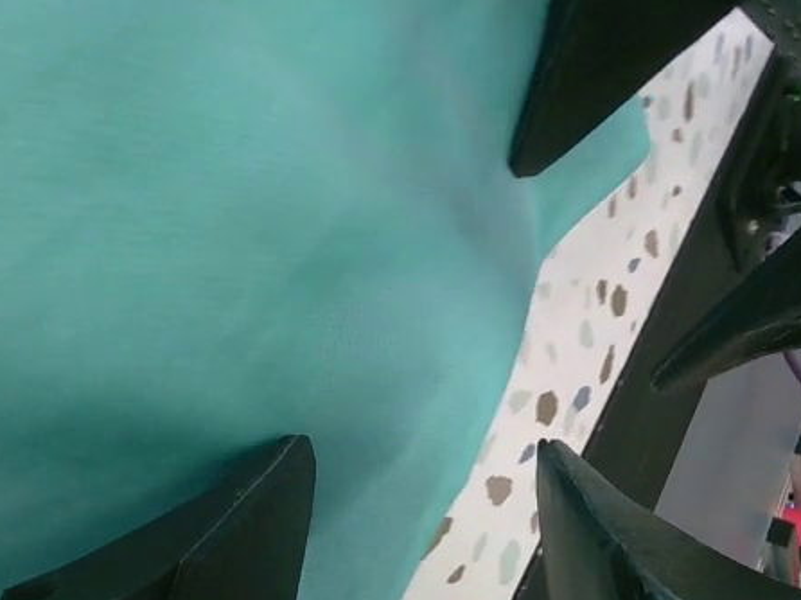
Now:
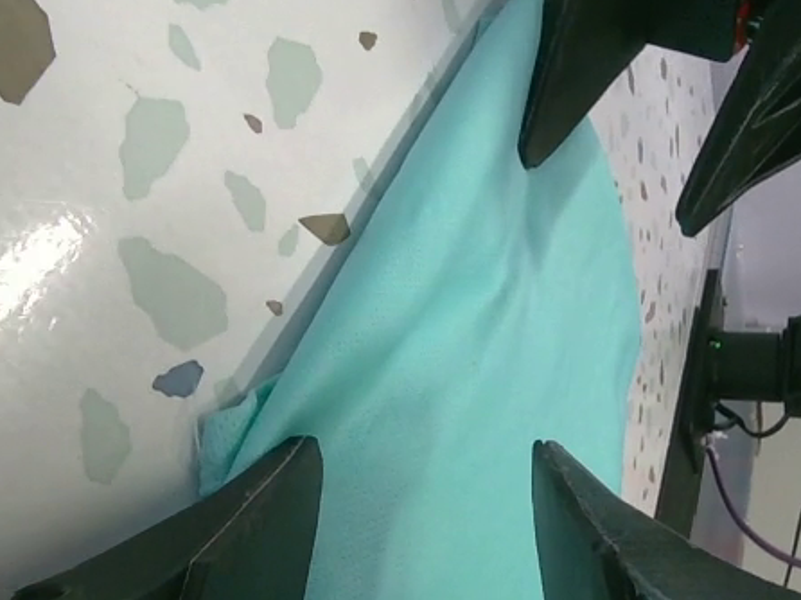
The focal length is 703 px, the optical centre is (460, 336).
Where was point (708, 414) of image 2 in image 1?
[766, 191]
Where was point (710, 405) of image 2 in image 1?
[771, 183]
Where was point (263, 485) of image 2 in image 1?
on the gripper
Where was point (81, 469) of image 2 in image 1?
out of view
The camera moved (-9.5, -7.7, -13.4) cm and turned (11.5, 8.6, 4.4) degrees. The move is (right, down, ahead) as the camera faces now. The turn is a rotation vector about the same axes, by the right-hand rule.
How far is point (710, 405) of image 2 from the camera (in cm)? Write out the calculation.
In image 1: (771, 183)
Lens distortion: small
Corrected for the turn = (771, 183) rotated by (-11.5, -8.6, -4.4) degrees = (639, 313)
Disparity in y = 313 - 405 = -92 px
Pixels from centre = 313 - 336 = -23 px
Depth = (focal length · move down - pixels from centre · move ahead) / disparity = (703 · (-7.7) - (-23) · (-13.4)) / (-92) = (-5413.1 - 308.2) / (-92) = -5721.3 / (-92) = 62.2 cm
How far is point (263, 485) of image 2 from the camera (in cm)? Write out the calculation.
In image 1: it moves with the camera, so can't triangulate
Depth by eye ≈ 11.0 cm
